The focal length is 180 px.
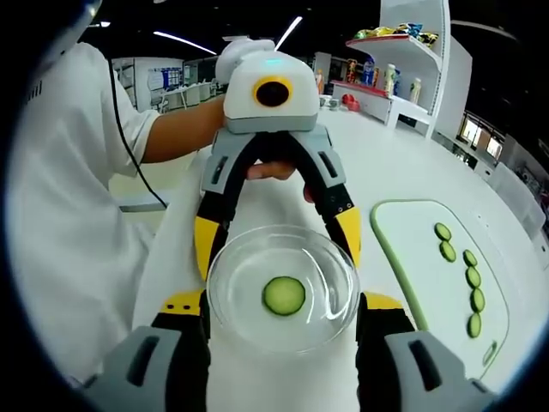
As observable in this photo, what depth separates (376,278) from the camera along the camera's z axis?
0.474ft

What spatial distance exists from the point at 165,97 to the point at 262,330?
22.774 feet

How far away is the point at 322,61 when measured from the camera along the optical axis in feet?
16.743

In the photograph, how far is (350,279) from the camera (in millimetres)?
128

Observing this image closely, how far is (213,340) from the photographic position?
96 millimetres

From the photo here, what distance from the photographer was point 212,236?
12.3cm

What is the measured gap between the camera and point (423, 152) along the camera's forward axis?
0.498 meters

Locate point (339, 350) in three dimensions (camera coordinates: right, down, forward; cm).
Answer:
(3.9, 10.4, 9.6)

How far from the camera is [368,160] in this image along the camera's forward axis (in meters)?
0.342

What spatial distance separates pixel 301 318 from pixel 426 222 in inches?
8.47

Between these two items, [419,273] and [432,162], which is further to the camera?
[432,162]

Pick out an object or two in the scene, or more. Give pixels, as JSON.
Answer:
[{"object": "clear glass petri dish", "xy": [283, 287]}, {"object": "white shirt", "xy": [69, 197]}]

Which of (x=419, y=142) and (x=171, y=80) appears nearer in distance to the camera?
(x=419, y=142)

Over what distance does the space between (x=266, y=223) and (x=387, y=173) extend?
260mm

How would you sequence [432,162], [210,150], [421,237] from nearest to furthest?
[421,237] → [210,150] → [432,162]

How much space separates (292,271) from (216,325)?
0.252 feet

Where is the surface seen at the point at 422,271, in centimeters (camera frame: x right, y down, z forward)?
(14.4, 6.8, 14.1)

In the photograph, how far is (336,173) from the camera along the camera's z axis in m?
0.144
